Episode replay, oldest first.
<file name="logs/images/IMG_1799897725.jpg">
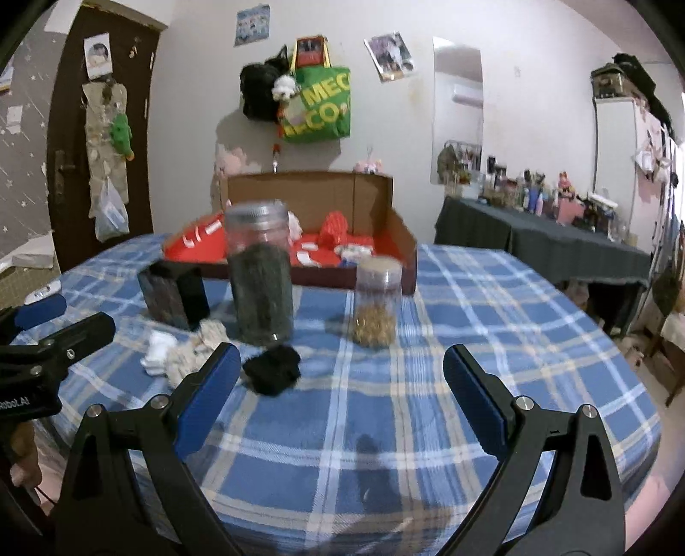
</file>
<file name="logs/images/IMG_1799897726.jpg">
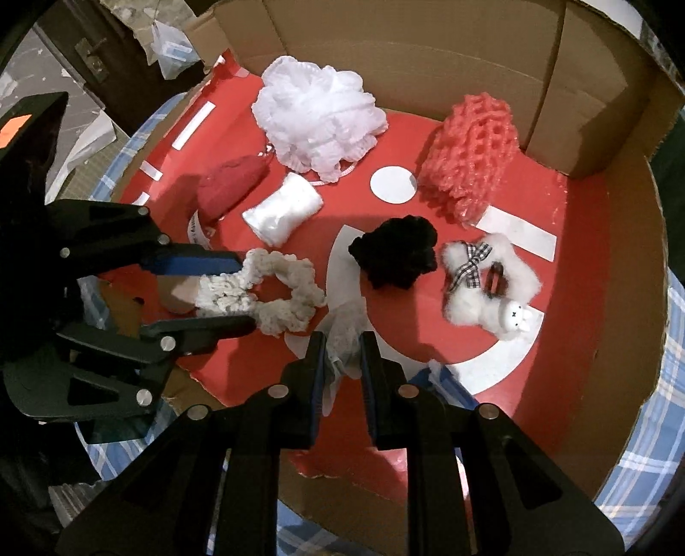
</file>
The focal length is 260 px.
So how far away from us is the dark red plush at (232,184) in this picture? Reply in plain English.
From the lens, the dark red plush at (232,184) is about 173 mm away.
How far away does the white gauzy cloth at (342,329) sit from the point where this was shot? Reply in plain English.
The estimated depth of the white gauzy cloth at (342,329) from the camera is 118 mm.
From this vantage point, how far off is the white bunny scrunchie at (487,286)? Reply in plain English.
The camera is separated from the white bunny scrunchie at (487,286) by 126 mm.
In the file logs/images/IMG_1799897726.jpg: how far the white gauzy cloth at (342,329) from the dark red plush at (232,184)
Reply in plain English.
The actual distance between the white gauzy cloth at (342,329) and the dark red plush at (232,184) is close to 131 mm.
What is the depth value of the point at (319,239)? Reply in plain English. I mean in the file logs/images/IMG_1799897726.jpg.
Looking through the camera, the point at (319,239) is about 167 mm away.
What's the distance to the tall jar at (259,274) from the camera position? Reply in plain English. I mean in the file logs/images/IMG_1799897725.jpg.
From the lens, the tall jar at (259,274) is about 211 mm away.
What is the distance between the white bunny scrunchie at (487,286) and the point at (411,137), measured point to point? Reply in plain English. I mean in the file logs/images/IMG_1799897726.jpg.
A string stretched from the white bunny scrunchie at (487,286) to the point at (411,137) would measure 126 mm.
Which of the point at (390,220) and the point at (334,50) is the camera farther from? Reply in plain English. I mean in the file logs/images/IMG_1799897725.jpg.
As for the point at (390,220) and the point at (334,50), the farther away is the point at (334,50).
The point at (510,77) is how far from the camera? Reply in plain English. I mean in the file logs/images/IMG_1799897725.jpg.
The point at (510,77) appears at a camera distance of 985 mm.
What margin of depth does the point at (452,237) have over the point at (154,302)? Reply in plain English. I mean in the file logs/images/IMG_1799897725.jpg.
The point at (452,237) is farther from the camera than the point at (154,302) by 967 mm.
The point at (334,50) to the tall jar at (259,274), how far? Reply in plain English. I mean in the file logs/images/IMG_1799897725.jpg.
The real-world distance between the point at (334,50) and the tall jar at (259,274) is approximately 1446 mm.
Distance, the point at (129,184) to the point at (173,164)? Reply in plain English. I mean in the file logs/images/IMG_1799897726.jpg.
Going straight from the point at (129,184) to the point at (173,164) covers 48 mm.
